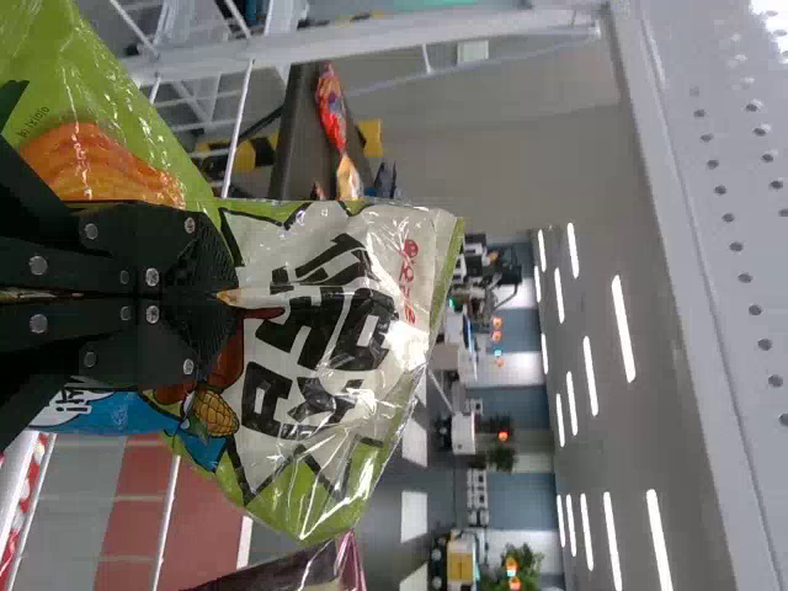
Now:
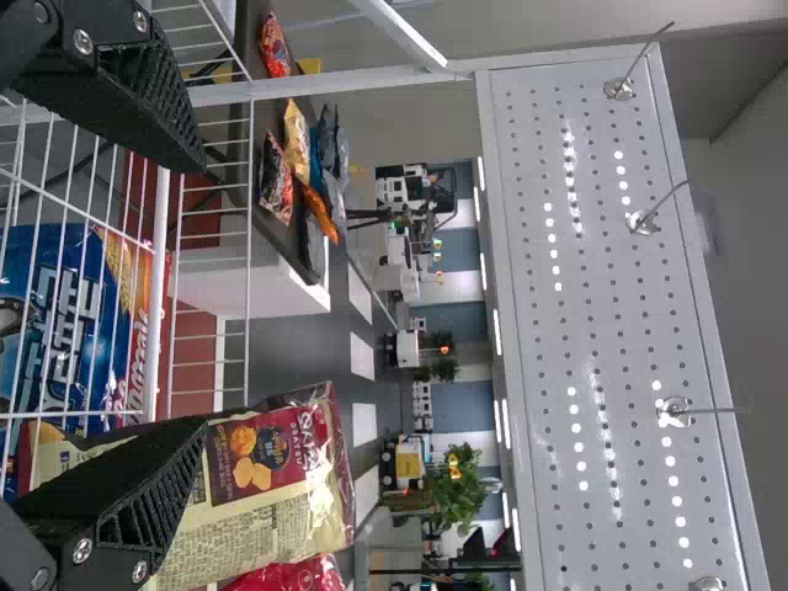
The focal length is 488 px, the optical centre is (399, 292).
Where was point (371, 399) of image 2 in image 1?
[422, 487]
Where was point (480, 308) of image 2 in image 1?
[540, 393]
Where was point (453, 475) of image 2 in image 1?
[512, 584]
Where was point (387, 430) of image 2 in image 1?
[438, 523]
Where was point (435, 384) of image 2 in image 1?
[491, 473]
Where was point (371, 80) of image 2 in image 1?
[434, 31]
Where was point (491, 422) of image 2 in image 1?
[553, 521]
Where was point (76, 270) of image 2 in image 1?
out of view
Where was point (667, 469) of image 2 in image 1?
out of view
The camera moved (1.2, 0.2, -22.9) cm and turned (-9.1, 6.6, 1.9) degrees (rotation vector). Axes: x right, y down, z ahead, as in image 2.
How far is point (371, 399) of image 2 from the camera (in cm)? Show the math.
Match in image 1: (422, 487)
Lens distortion: small
Corrected for the turn = (422, 487) rotated by (9.1, -6.6, -1.9) degrees = (371, 402)
Disparity in y = 402 - 399 = 3 px, too small to triangulate
Estimated depth ~ 686.6 cm
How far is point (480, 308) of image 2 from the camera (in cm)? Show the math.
Match in image 1: (540, 393)
Lens distortion: small
Corrected for the turn = (540, 393) rotated by (9.1, -6.6, -1.9) degrees = (481, 309)
Disparity in x = 481 - 480 = 1 px, too small to triangulate
Estimated depth ~ 801.3 cm
